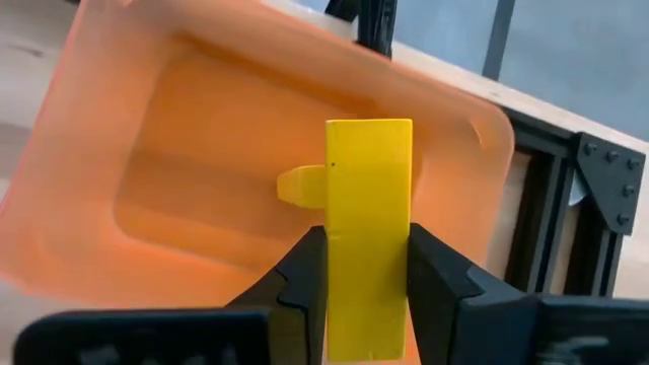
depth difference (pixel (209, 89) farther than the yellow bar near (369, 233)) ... 9 cm
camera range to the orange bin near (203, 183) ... 19 cm
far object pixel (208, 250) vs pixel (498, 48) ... Pixel (498, 48)
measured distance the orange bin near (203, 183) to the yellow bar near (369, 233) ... 13 cm
